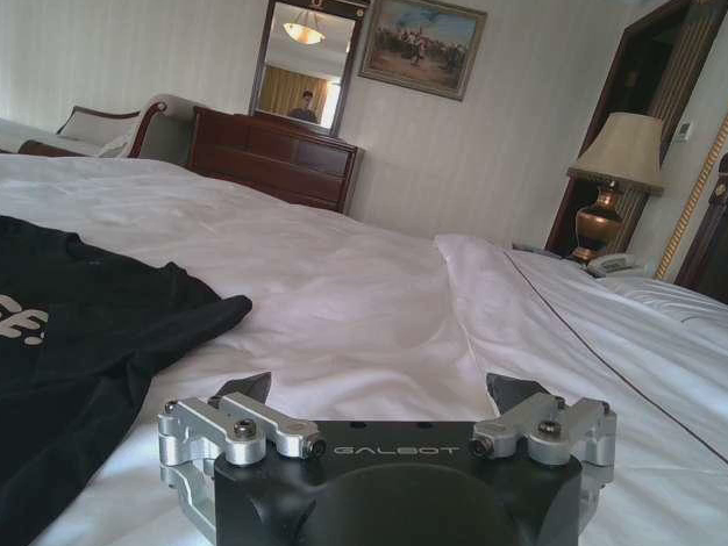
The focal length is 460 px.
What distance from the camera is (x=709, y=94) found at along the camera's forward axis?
2.031m

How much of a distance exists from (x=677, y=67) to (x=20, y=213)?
2.837 meters

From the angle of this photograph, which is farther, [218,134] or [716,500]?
[218,134]

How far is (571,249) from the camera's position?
11.227ft

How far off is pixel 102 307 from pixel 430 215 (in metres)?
3.253

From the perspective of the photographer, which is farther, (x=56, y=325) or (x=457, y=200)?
(x=457, y=200)

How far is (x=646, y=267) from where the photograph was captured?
1.963m

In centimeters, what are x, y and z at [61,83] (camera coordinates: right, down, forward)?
(-243.2, -152.9, 360.5)

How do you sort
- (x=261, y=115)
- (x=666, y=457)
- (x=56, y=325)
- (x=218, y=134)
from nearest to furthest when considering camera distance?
(x=666, y=457) < (x=56, y=325) < (x=218, y=134) < (x=261, y=115)

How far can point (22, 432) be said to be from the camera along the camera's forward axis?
0.969 feet

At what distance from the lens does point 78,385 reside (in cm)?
34.4

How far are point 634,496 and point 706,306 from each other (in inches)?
52.14

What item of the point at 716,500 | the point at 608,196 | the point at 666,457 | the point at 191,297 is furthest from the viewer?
the point at 608,196

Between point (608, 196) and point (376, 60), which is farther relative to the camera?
point (376, 60)

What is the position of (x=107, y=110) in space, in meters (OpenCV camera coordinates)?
(-2.069, -1.311, 3.631)

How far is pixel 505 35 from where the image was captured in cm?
326.7

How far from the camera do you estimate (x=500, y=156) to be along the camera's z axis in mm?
3465

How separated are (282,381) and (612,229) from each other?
2198mm

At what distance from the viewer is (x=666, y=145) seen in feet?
7.393

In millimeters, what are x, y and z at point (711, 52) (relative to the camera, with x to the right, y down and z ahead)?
(1608, -1022, 2122)

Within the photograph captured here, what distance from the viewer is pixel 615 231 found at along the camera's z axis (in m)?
2.205

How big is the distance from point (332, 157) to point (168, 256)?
8.215 ft

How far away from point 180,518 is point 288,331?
345 millimetres
